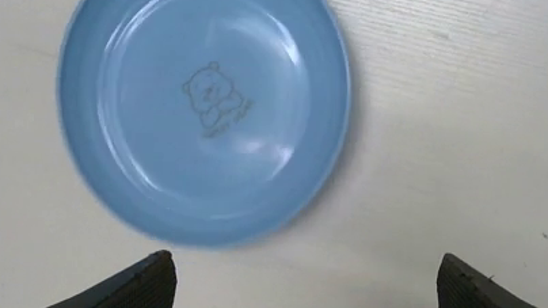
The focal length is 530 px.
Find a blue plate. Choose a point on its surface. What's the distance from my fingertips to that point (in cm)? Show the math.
Where the fingertips would meet: at (304, 264), depth ≈ 14.9 cm
Blue plate: at (204, 90), depth ≈ 35.9 cm
Forward = object depth - fingertip depth = 35.9 - 14.9 = 21.0 cm
Right of the fingertips ≈ -7.7 cm
Down from the fingertips ≈ -9.4 cm
Total distance = √(forward² + right² + down²) = √(21.0² + (-7.7)² + (-9.4)²) = 24.3 cm
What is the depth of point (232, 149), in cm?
36.2
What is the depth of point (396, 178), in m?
0.351
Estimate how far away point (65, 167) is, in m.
0.393
